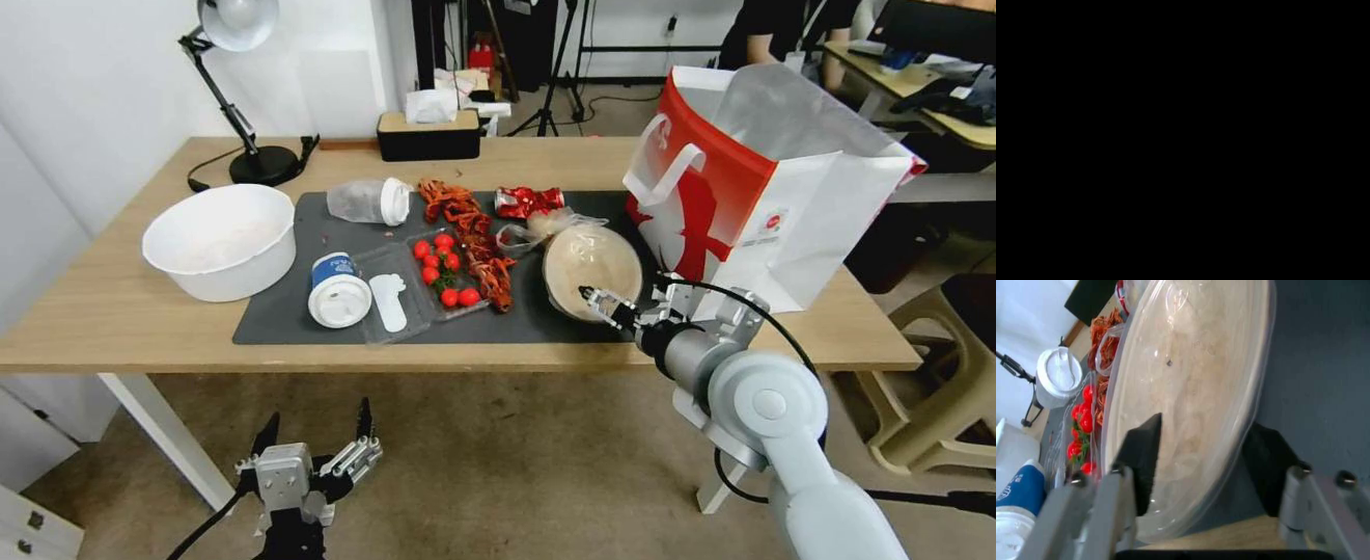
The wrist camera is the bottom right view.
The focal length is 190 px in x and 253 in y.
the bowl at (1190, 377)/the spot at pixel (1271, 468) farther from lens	bowl at (1190, 377)
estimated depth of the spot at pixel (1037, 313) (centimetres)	65.2
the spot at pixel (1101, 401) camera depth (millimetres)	282
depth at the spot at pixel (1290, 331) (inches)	6.1
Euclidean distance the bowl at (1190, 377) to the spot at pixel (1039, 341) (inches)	32.7
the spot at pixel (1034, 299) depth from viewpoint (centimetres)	61.6
